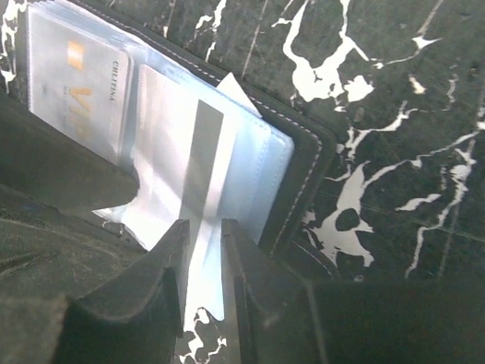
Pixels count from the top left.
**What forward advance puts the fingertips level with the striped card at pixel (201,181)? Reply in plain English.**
0.7 inches in the pointing direction.

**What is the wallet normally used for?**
It is used for carrying things like cards and money.

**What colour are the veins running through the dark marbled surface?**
White

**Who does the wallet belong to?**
Can't tell from the photo

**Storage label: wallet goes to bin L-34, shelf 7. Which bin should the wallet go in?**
Bin L-34

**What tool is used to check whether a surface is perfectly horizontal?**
A spirit level

